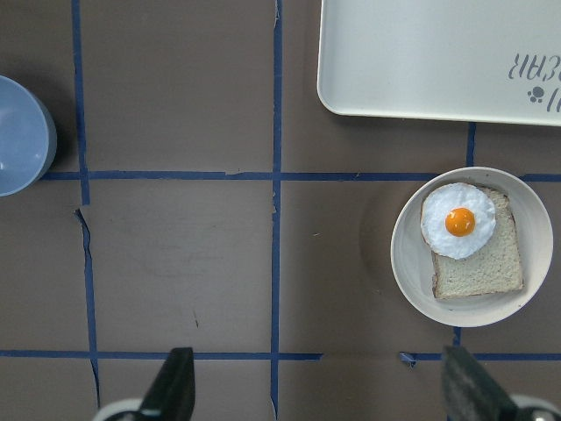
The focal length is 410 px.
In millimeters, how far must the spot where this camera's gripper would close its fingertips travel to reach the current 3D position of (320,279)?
370

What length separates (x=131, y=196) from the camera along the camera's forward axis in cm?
51.2

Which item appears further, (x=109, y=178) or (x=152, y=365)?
(x=152, y=365)

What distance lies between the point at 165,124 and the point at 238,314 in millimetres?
259

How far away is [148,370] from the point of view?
543 millimetres

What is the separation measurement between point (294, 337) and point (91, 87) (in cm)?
40.5

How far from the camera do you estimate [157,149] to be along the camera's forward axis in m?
0.505

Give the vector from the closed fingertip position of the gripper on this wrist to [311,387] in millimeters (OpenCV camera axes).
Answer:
(26, 178, 387)

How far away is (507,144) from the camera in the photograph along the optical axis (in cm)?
50.7

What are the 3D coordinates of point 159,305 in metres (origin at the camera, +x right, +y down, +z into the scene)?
(-0.162, 0.122, 0.531)

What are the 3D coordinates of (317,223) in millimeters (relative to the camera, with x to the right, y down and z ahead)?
(44, 14, 518)

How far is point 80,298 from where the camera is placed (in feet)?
1.737

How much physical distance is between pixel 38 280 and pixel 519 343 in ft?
2.099

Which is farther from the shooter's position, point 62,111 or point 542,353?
point 542,353

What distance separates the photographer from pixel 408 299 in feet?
1.646

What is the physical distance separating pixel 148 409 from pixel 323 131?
1.411ft

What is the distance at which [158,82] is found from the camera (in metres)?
0.494

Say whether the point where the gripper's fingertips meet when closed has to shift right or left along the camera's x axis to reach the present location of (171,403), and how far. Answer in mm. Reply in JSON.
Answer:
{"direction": "left", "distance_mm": 45}

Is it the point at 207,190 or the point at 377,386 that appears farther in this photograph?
the point at 377,386

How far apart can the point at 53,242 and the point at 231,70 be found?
315 millimetres

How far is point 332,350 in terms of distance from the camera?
0.540 m

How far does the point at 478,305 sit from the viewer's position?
52.5 cm

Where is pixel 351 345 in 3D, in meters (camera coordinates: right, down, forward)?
(0.092, 0.176, 0.540)

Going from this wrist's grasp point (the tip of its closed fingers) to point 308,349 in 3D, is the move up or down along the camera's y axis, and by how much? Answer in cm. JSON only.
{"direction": "down", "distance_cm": 12.5}

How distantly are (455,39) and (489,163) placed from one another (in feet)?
0.517
